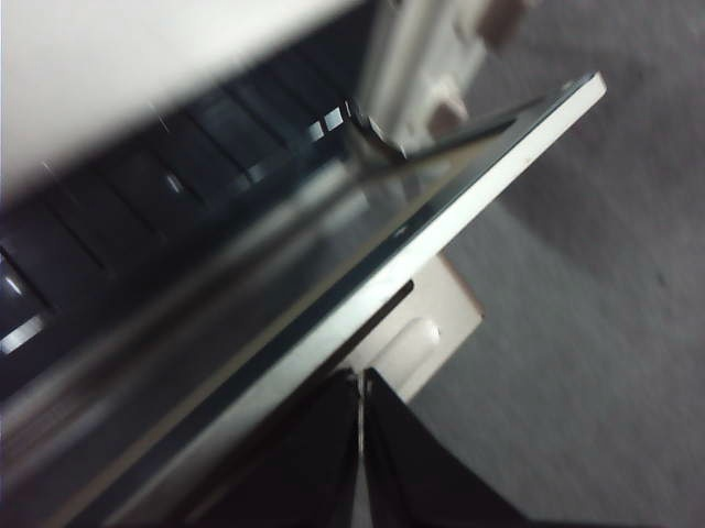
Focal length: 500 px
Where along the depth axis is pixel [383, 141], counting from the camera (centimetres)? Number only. 27
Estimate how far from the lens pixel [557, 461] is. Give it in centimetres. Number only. 30
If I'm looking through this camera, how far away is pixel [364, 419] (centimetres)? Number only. 10
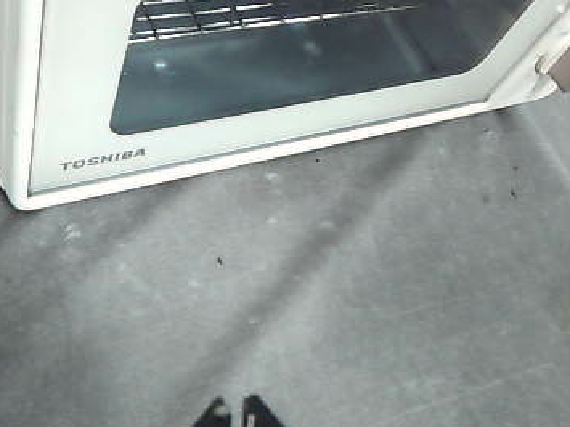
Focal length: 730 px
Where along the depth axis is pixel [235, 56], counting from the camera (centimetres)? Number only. 45
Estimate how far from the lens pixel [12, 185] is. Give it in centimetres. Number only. 32
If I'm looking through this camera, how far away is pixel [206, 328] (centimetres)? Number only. 37
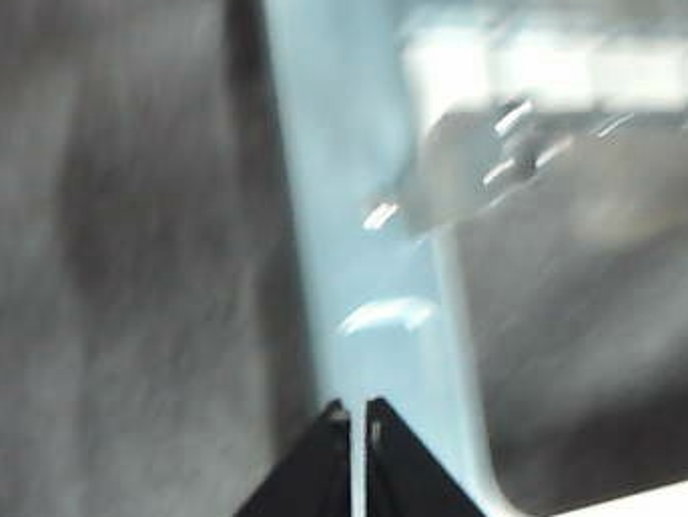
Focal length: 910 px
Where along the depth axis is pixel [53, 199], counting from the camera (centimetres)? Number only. 20
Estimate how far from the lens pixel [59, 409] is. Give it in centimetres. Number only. 19
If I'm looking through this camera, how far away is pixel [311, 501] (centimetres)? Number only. 9
